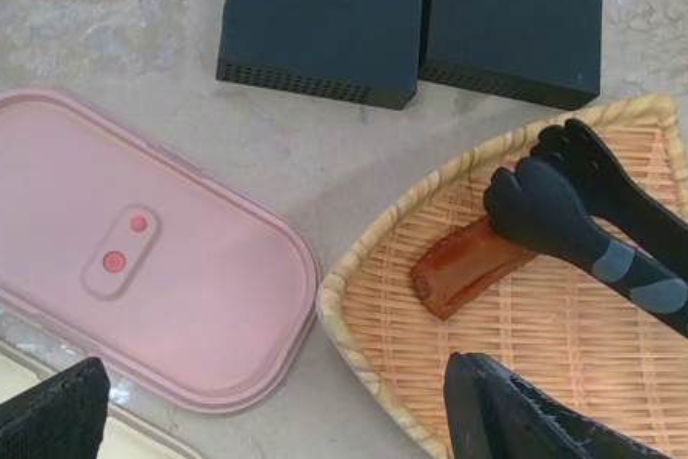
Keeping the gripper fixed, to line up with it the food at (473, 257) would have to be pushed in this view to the left.
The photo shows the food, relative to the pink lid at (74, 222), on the right.
